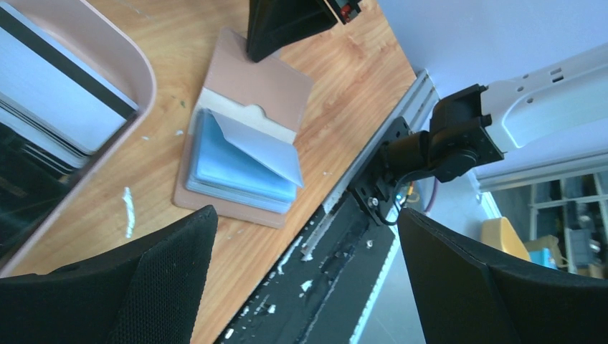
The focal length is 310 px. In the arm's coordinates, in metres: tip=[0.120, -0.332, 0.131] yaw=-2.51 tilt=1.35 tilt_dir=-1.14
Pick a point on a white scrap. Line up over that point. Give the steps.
White scrap: pixel (127, 197)
Going straight down, the gripper lands at: (198, 244)
Offset right in the picture ≈ -0.054 m
Offset up in the picture ≈ 0.024 m
Picture right, in the arm's axes = (cos(yaw), sin(yaw)) = (cos(-2.51), sin(-2.51)) = (-0.807, -0.590)
Picture up, in the arm's axes = (-sin(yaw), cos(yaw)) = (0.590, -0.807)
Move = offset right × picture right + offset up × picture up = -0.054 × (-0.807, -0.590) + 0.024 × (0.590, -0.807) = (0.058, 0.012) m
Goal = tip + move = (0.120, -0.332) + (0.058, 0.012) = (0.178, -0.320) m
Distance to move = √(0.058² + 0.012²) = 0.059 m
Lined up before moving (within 0.02 m)? 0.059 ≥ 0.02, so no
